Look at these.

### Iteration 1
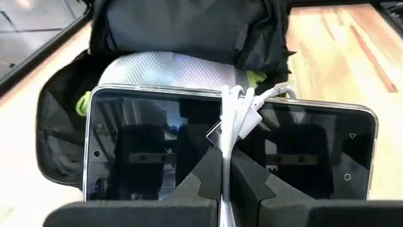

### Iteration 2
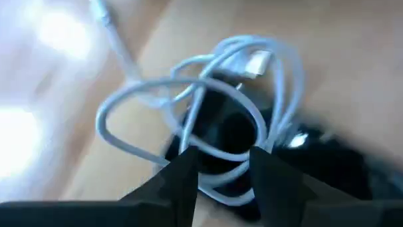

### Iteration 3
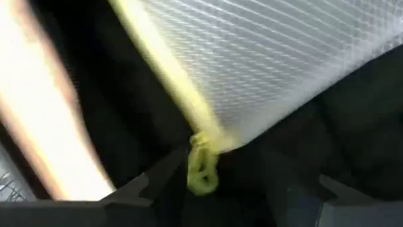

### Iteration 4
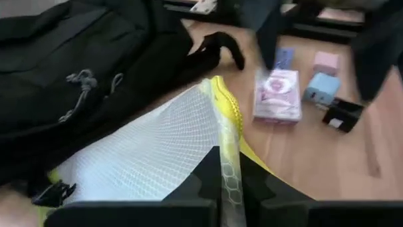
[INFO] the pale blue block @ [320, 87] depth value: 33cm
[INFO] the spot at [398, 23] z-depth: 15cm
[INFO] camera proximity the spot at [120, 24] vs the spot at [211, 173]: the spot at [211, 173]
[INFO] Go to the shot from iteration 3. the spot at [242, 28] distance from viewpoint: 11cm
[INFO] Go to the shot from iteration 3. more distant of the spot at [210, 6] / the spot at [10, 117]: the spot at [10, 117]
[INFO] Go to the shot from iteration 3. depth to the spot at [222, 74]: 12cm
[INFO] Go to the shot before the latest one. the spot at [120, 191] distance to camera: 6cm
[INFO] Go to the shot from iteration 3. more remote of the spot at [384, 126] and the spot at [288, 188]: the spot at [384, 126]
